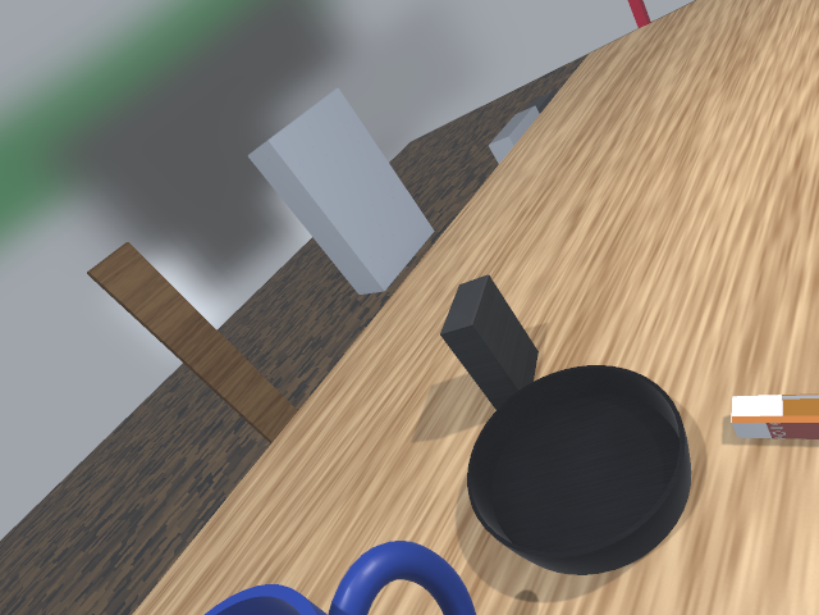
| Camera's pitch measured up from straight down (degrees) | 66° |
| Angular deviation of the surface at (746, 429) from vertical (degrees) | 1° |
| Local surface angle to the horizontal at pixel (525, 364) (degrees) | 90° |
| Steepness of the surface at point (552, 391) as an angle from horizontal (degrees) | 80° |
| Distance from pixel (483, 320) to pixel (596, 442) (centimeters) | 7 cm |
